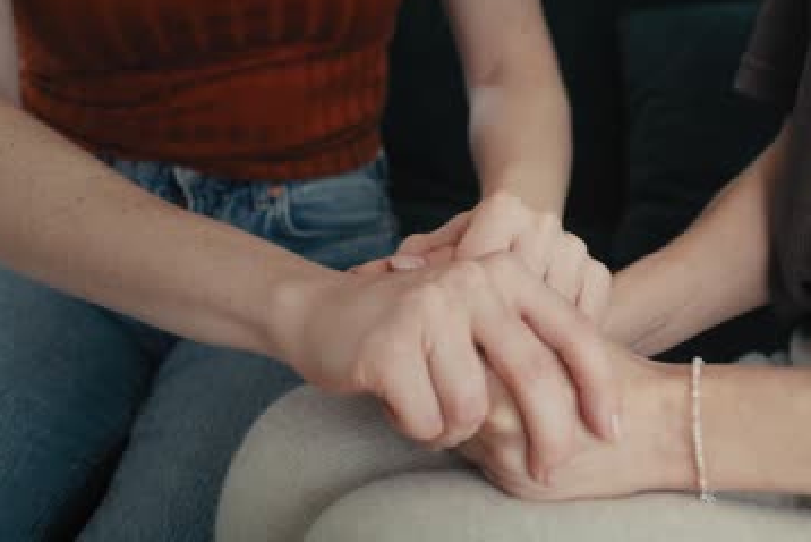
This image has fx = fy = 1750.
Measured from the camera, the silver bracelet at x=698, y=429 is 730mm away.
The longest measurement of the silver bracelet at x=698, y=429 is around 60mm.
